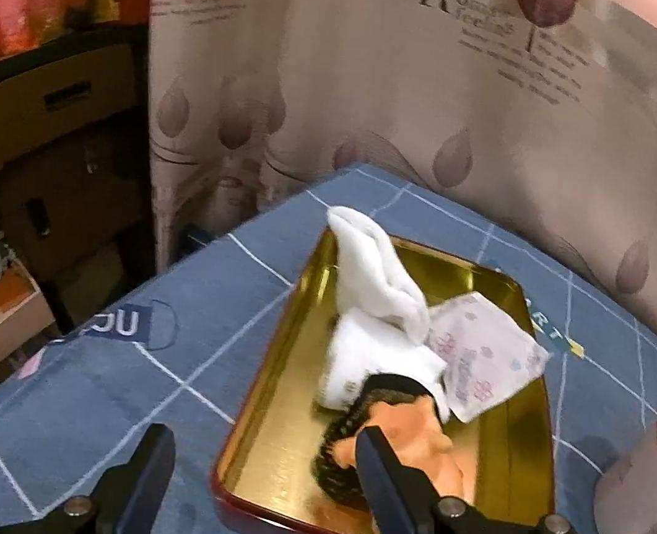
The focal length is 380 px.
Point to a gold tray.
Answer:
(271, 379)

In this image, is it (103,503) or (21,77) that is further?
(21,77)

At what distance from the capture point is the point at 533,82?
36.3 cm

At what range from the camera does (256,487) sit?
0.574 ft

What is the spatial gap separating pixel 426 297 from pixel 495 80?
0.940ft

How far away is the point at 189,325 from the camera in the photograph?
0.25 metres

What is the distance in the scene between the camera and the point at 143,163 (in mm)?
731

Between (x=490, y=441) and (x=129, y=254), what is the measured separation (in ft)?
3.00

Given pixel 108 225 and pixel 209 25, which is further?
pixel 108 225

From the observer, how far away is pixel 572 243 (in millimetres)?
429

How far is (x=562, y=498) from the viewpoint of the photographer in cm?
19.5

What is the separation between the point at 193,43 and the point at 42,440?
0.52 metres

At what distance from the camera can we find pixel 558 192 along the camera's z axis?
0.41 metres

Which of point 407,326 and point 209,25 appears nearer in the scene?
point 407,326

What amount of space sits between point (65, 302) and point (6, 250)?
0.20m

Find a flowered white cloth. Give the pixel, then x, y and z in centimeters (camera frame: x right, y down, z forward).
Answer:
[488,360], at (10.3, 5.5, 22.2)

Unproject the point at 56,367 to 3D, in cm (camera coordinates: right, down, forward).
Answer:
(-17.7, 6.1, 19.5)

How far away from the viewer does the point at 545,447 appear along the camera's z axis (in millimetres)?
178

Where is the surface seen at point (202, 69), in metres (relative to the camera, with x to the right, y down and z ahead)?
(-0.171, -0.303, 0.495)
